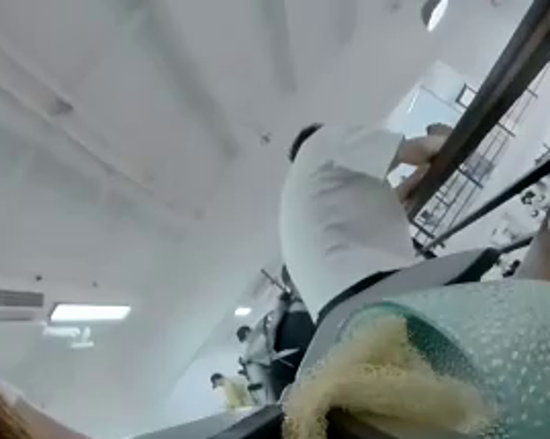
Depth of the spot at (64, 215) from the viewer? In meters, please. Estimated at 2.66 m.
Depth comparison between the spot at (217, 64) and the point at (510, 352): which is farther? It would be the spot at (217, 64).
How much extra distance from the camera does the spot at (487, 111) have compared with the spot at (477, 403)? In meters, please. Just about 0.49 m.
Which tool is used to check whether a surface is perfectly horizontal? A spirit level
What's the straight distance from the spot at (154, 233) over to the spot at (477, 403)? In meters, please. roughly 3.90 m
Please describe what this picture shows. The picture shows a tilted, low view of an indoor space with a white ceiling, a person in a white top leaning away from the camera, other people in the background, and a cream, mesh-like item beside a pale green, dotted object in the foreground.
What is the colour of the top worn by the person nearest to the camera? The top is white.
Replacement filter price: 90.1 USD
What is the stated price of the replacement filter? 90.1 USD
